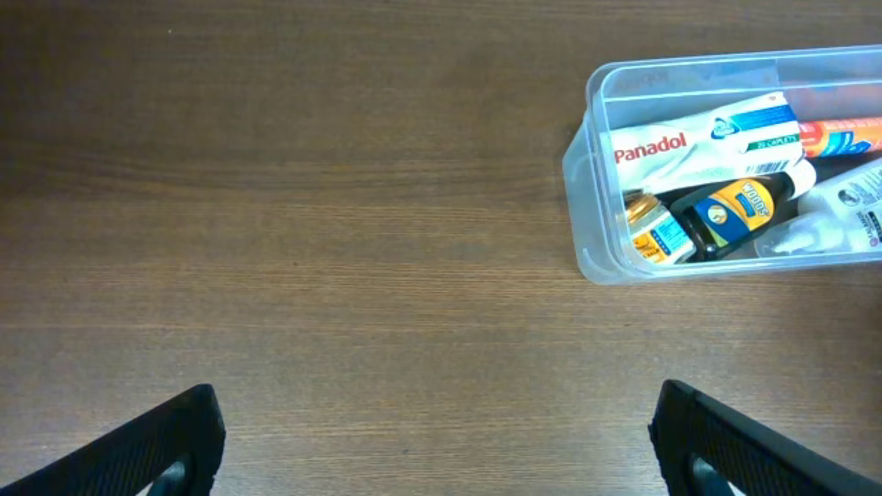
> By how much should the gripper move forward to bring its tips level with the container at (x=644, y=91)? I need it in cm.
~24.4 centimetres.
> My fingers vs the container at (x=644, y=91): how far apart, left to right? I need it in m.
Right by 0.135 metres.
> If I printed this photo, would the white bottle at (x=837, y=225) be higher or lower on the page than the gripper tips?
Higher.
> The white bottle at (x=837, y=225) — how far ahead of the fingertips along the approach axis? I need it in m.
~0.225 metres.
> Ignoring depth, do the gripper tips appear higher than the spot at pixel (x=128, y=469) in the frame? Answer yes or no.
Yes.
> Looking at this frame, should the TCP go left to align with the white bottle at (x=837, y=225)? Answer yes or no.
No.
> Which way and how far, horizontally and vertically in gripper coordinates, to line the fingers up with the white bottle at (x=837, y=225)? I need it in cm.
Right by 28.5 centimetres, down by 5.3 centimetres.
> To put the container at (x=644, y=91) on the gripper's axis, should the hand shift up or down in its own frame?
Up.
